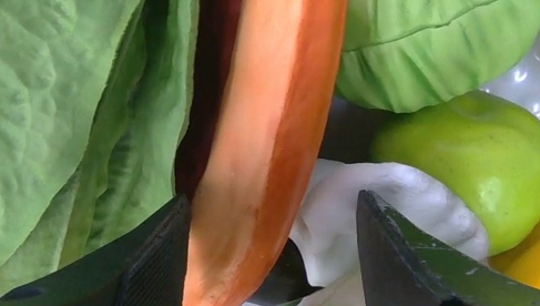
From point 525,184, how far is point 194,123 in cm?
11.7

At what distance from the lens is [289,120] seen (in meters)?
0.12

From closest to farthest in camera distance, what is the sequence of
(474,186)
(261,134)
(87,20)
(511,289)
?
1. (511,289)
2. (87,20)
3. (261,134)
4. (474,186)

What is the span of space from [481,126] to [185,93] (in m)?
0.11

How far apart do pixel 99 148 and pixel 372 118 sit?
11.3cm

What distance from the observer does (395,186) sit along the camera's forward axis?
0.15 metres

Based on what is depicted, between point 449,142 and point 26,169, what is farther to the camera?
point 449,142

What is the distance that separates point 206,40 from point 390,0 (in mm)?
55

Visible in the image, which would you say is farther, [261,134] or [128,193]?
[128,193]

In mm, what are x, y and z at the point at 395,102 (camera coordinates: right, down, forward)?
(43, -17, 162)

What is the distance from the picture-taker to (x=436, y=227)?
0.15 metres

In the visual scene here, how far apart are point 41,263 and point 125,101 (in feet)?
0.16

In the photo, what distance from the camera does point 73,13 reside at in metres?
0.10

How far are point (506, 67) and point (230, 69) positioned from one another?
86mm

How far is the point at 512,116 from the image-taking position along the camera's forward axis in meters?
0.18

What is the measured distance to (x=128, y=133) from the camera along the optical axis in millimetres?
144

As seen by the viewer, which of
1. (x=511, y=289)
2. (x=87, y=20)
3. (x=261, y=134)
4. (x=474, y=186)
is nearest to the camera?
(x=511, y=289)

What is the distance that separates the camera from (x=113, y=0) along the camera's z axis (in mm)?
104

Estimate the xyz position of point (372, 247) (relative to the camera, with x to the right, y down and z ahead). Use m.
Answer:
(0.026, 0.024, 0.123)

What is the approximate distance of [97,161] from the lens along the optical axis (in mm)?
133

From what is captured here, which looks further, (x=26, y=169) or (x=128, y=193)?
(x=128, y=193)

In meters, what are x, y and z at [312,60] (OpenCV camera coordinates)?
(0.011, -0.023, 0.119)

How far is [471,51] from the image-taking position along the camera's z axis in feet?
0.46
